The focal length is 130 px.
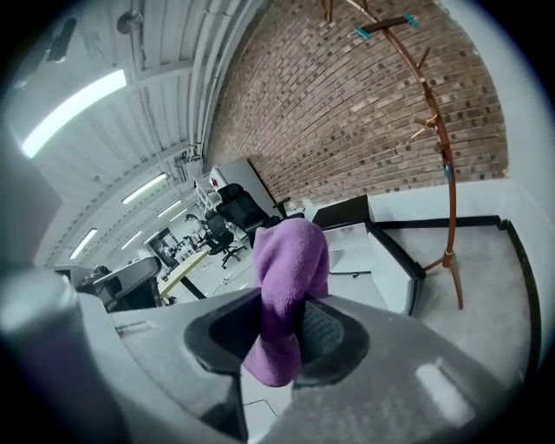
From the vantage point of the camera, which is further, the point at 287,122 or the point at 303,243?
the point at 287,122

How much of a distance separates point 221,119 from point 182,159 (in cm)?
189.5

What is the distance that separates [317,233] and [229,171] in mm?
1923

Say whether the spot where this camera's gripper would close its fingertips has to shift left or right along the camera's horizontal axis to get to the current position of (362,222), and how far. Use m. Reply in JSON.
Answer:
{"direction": "right", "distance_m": 0.458}

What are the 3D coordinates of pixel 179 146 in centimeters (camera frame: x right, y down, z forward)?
(-221.0, -172.2, 221.7)

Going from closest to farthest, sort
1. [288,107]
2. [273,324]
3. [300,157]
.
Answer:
1. [273,324]
2. [288,107]
3. [300,157]

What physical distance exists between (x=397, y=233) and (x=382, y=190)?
1.374 feet

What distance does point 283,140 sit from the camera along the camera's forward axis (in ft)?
4.312

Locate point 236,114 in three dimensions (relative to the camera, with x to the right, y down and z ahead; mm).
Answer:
(-596, -1526, 1451)

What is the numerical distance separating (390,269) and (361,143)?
3.085 ft

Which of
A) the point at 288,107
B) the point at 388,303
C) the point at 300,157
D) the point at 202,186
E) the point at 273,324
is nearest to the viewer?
the point at 273,324

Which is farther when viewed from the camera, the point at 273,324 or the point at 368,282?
the point at 368,282

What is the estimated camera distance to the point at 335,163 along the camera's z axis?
110.9cm

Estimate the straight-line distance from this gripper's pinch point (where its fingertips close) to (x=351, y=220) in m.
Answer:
0.735

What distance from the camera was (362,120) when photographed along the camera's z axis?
2.344ft

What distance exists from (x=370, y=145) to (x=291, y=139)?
776 millimetres

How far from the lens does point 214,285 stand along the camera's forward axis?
202.8 cm

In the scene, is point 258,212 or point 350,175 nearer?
point 350,175

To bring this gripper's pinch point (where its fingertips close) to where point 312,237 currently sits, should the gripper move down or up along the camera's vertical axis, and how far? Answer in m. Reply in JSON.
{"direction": "up", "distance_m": 0.044}

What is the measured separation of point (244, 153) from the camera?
6.264 ft

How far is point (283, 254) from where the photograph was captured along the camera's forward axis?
9.5cm

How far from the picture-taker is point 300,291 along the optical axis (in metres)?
0.083

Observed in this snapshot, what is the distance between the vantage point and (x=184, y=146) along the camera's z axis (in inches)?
89.68

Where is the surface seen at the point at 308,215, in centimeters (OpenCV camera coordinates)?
(40.9, -13.4, 181.8)

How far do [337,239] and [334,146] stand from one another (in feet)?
2.658

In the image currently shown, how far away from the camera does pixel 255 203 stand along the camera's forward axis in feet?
5.085

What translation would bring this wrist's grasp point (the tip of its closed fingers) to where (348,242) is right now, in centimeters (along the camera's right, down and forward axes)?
(51.1, 7.4, 78.4)
